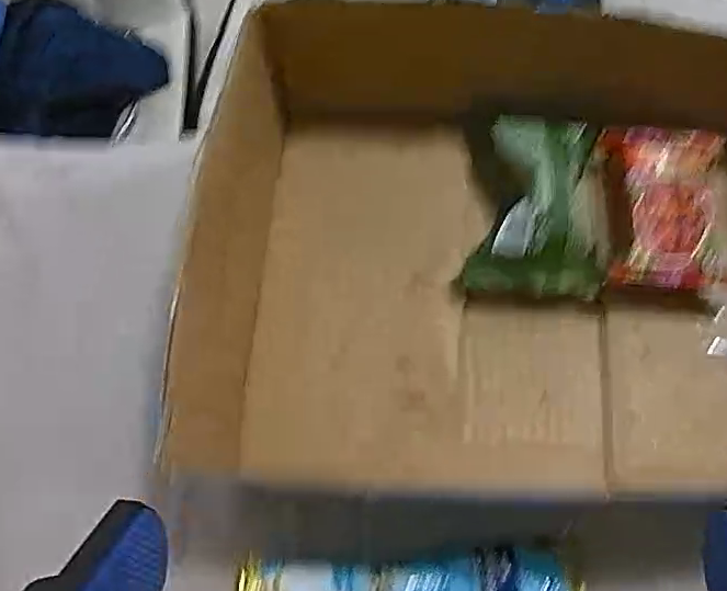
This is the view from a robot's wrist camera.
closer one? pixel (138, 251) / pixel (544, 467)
Pixel (544, 467)
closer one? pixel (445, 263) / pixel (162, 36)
Pixel (445, 263)
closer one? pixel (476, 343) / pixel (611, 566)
Pixel (611, 566)
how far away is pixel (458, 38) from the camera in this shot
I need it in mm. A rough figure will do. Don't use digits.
Three hundred sixty-five millimetres
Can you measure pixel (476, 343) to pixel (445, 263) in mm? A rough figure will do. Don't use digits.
Fifty-three millimetres
